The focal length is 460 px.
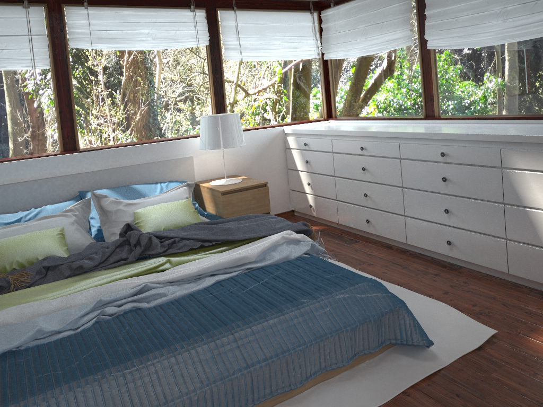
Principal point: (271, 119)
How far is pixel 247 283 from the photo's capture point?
229 centimetres

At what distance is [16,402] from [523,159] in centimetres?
256

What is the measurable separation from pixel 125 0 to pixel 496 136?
10.1 ft

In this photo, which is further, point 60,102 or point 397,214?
point 60,102

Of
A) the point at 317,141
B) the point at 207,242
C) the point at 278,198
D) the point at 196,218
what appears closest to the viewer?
the point at 207,242

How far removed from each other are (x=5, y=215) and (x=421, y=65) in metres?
3.41

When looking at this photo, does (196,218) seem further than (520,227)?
Yes

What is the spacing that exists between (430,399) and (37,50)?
3.45m

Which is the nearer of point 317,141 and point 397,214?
point 397,214

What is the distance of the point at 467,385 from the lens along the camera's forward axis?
6.04 feet

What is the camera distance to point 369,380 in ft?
6.30

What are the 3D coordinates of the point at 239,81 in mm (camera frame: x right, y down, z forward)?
(-316, -372, 4564)

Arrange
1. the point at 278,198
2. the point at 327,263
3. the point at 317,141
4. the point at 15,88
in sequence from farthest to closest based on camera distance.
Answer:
1. the point at 278,198
2. the point at 317,141
3. the point at 15,88
4. the point at 327,263

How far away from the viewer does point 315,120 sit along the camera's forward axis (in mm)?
4985

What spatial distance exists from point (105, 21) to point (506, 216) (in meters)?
3.31

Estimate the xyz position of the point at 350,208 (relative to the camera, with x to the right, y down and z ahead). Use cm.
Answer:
(67, 75, 389)

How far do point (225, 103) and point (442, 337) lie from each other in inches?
113

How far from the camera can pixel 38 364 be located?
1710 mm

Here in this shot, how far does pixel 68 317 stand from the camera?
1.95 m

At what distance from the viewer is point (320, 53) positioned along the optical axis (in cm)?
502

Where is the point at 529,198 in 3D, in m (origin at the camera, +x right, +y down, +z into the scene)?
(1.43, 0.44, 2.56)

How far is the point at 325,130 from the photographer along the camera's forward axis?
4076mm

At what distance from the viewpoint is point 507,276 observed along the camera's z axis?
108 inches
